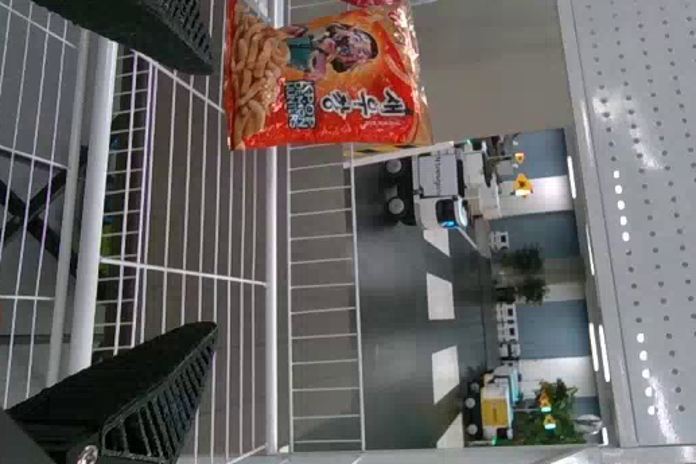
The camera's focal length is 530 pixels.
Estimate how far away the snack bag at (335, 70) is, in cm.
56.0
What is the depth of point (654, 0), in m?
0.570
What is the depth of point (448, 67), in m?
1.733
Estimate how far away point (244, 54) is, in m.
0.537
